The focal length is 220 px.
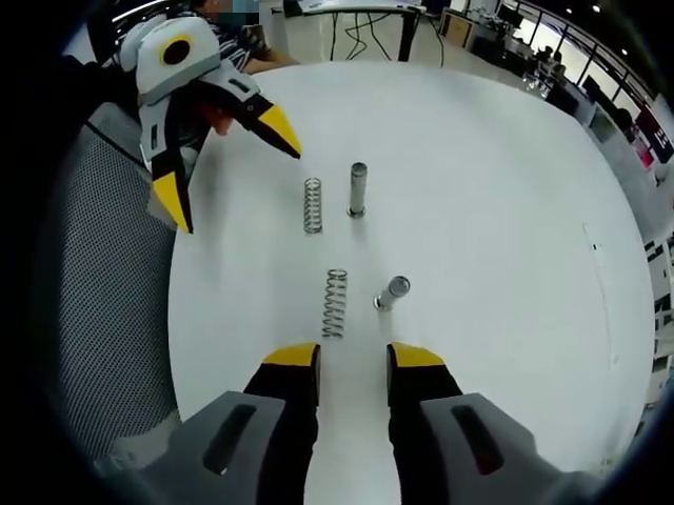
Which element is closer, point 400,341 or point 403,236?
point 400,341

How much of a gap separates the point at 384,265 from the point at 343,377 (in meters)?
0.096

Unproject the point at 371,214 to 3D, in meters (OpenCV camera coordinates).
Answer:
(0.024, -0.032, 0.202)

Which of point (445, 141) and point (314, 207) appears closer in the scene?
point (314, 207)

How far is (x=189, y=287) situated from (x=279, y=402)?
172mm

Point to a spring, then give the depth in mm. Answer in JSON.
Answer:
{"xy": [335, 303], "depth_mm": 170}

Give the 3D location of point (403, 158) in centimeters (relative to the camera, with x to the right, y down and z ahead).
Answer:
(6.6, -10.3, 23.2)

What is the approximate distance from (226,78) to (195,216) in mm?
150

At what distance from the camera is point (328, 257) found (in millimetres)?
186

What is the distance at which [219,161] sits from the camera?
238 millimetres

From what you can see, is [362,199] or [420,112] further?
[420,112]

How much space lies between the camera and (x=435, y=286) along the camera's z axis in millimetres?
175

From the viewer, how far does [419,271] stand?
180 mm

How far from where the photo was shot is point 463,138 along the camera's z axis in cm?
25.4

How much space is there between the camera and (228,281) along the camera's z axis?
17.8cm

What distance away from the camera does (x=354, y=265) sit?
183mm

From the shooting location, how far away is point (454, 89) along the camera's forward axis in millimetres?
320

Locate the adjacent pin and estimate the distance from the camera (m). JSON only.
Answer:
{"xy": [390, 291], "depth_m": 0.123}

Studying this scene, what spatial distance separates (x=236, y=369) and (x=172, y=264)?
13.2 cm
